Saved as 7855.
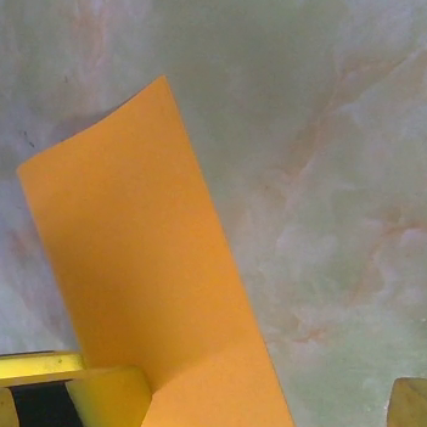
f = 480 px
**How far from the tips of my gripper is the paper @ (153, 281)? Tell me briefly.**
Around 0.098 meters to the paper @ (153, 281).

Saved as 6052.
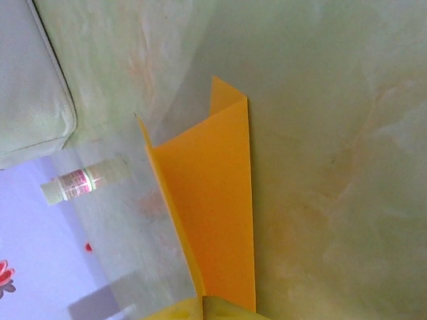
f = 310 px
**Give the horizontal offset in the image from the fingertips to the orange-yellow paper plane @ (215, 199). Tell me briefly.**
Should be 0.005 meters to the right.

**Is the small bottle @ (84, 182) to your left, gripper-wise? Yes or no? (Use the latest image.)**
yes

